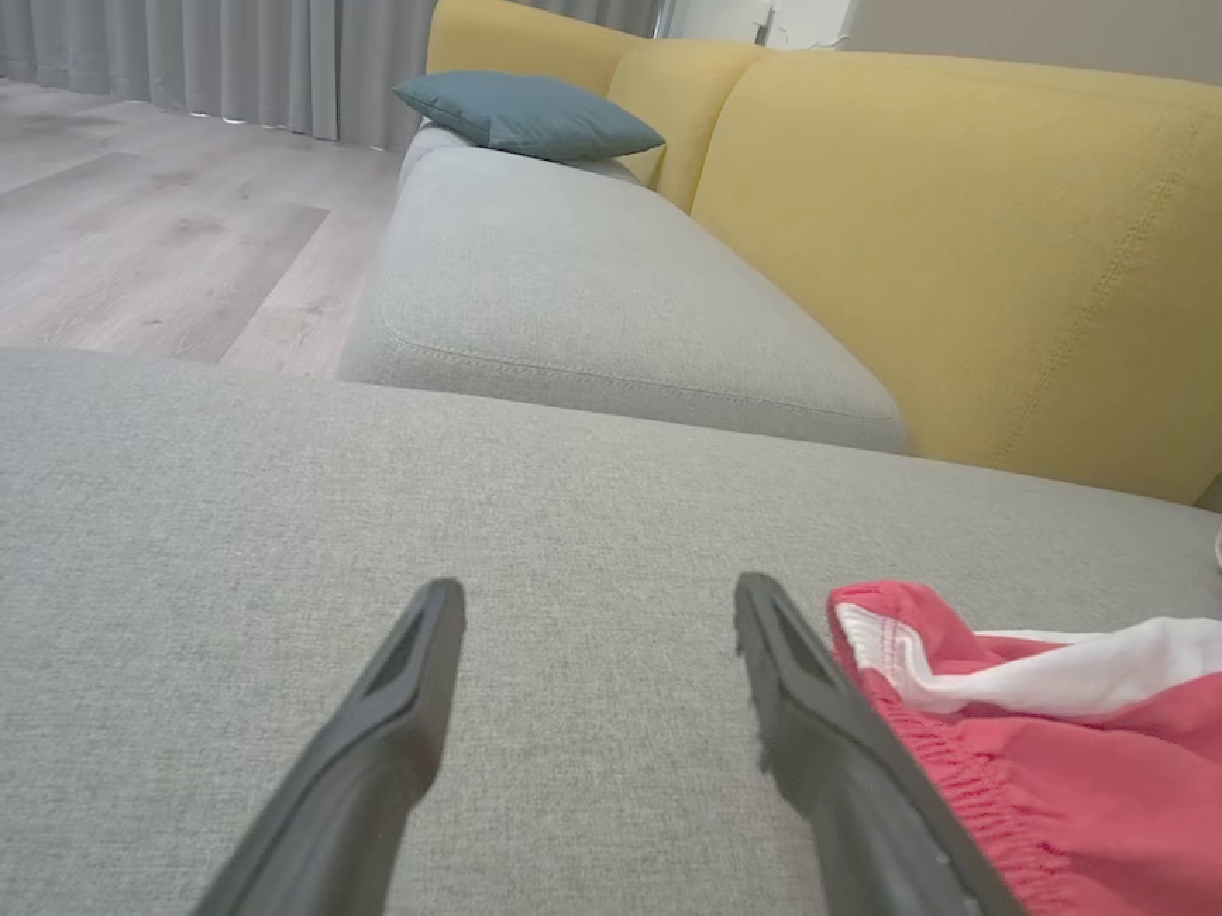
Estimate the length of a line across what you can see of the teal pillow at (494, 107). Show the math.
Real span ≈ 65.5 cm
Endpoints: (395, 87), (663, 141)
Span in the image = √((663 − 395)² + (141 − 87)²) = 273 px
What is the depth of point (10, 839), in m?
0.159
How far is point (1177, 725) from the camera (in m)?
0.203
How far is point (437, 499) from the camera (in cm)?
30.4
